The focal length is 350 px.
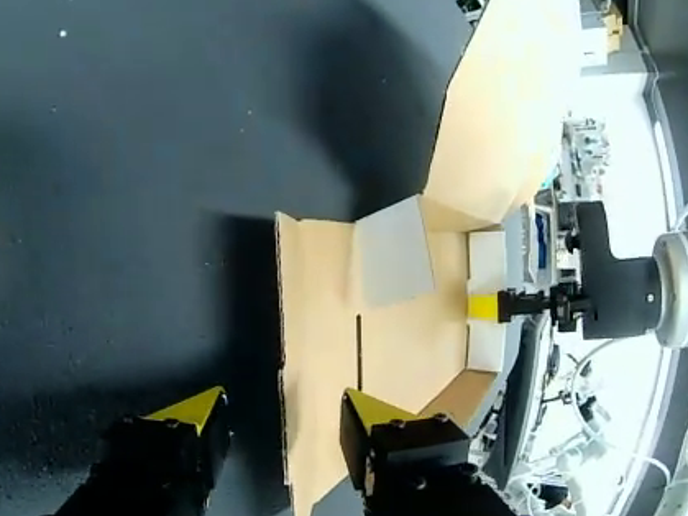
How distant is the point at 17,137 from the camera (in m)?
0.056

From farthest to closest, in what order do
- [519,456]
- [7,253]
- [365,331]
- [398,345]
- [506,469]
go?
1. [519,456]
2. [506,469]
3. [398,345]
4. [365,331]
5. [7,253]

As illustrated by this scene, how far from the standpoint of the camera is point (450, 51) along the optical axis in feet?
1.192

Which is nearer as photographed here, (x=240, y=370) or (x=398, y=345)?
(x=240, y=370)

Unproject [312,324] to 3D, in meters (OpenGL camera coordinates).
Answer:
(-0.013, -0.028, -0.143)

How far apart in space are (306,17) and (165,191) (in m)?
0.127

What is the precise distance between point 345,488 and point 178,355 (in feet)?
0.447

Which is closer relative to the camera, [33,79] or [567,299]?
[33,79]

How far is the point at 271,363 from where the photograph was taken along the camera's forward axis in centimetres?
12.8

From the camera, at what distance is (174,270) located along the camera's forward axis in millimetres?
97

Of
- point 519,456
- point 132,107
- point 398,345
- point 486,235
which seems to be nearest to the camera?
point 132,107

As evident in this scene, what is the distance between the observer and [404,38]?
25.1 cm

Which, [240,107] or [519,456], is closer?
[240,107]

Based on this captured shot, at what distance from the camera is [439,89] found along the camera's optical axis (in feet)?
0.977

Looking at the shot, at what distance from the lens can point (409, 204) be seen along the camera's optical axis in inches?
5.98

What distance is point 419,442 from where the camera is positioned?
0.074 metres

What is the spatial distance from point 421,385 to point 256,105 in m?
0.210

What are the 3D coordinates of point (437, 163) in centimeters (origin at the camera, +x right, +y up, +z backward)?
(4.1, 4.0, -14.2)

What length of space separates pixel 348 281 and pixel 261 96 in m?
0.093

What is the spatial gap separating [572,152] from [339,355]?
16.787 feet

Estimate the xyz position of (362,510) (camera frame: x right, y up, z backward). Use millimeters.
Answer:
(19, -164, -183)

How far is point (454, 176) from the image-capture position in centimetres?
16.0

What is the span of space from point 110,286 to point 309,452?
0.349ft
